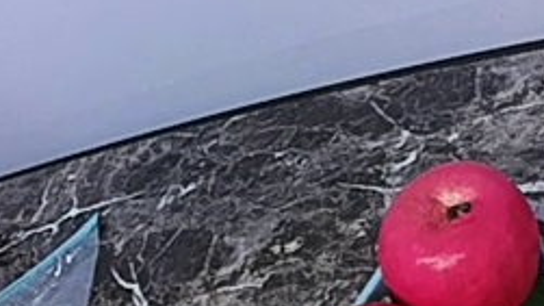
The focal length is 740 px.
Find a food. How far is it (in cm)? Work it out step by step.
Pixel: (458, 241)
Edges: (399, 195), (527, 298)
Span in the image = √((527 - 399)² + (298 - 195)²) = 164 px
True span ≈ 7.6 cm
Depth = focal length · true span / span in the image = 740 · 7.6 / 164 = 34.3 cm
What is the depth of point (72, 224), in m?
0.73
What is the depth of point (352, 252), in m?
0.52
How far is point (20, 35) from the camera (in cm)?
70.7
